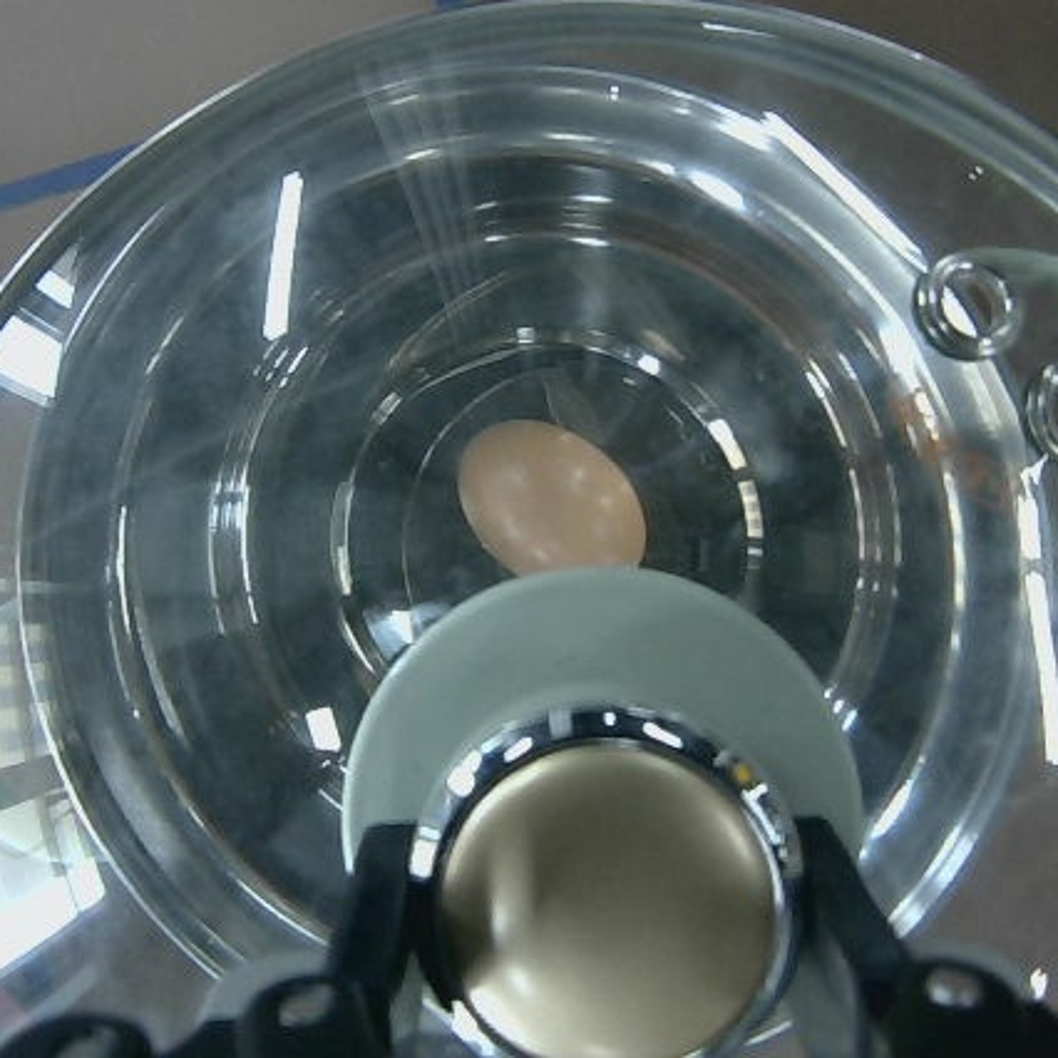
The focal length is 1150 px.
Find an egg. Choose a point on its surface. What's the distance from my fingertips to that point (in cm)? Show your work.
Where the fingertips would meet: pixel (594, 885), depth ≈ 16.0 cm
Egg: pixel (547, 505), depth ≈ 30.4 cm
Forward = object depth − fingertip depth = 30.4 − 16.0 = 14.4 cm
Right of the fingertips ≈ -0.3 cm
Down from the fingertips ≈ -4.6 cm
Straight-line distance = √(forward² + right² + down²) = √(14.4² + (-0.3)² + (-4.6)²) = 15.1 cm
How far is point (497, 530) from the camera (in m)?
0.302
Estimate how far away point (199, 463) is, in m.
0.258
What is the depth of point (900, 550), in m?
0.264
